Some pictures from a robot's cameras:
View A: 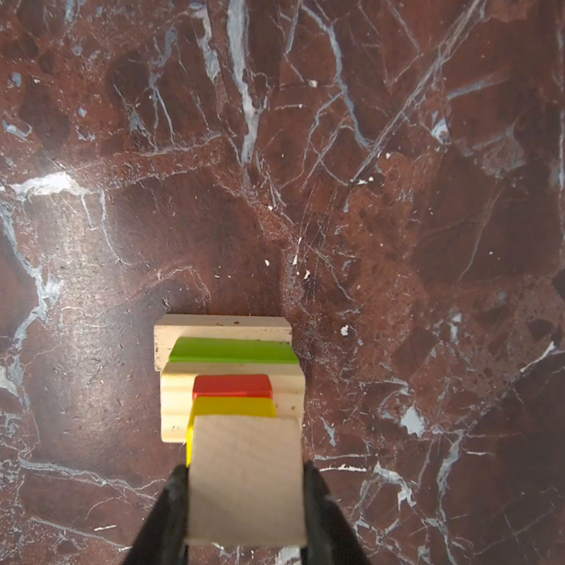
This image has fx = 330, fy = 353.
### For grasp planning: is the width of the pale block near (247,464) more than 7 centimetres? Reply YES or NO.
NO

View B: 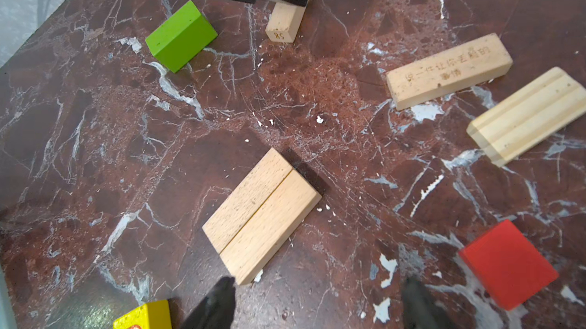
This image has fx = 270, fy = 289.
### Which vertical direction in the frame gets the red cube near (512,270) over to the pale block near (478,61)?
Up

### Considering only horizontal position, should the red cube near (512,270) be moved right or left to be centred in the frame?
Left

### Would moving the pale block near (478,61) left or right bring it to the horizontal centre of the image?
Left

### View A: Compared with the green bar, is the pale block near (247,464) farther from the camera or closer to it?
Closer

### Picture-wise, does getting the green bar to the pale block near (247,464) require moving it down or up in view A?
Down

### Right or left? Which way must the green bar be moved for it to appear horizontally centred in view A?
Right

